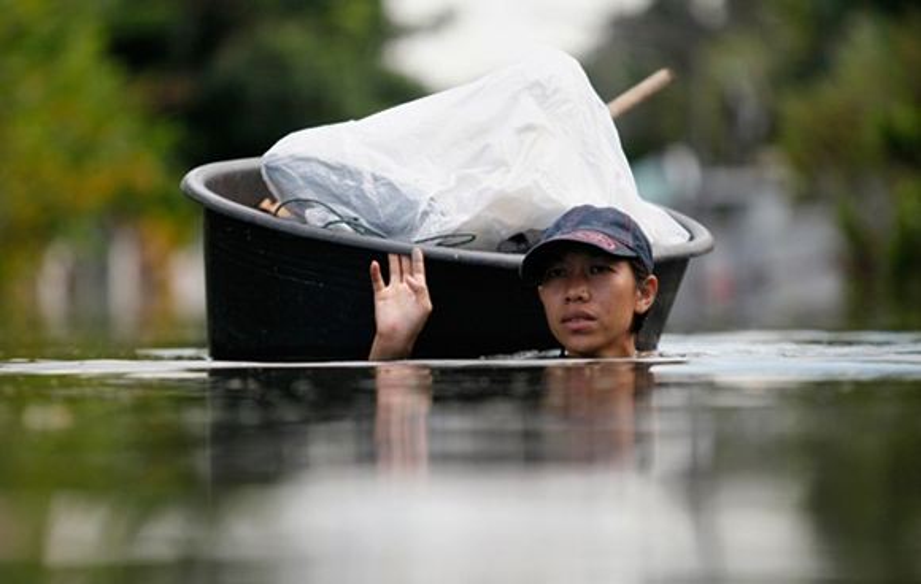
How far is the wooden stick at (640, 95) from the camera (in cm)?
1316.0
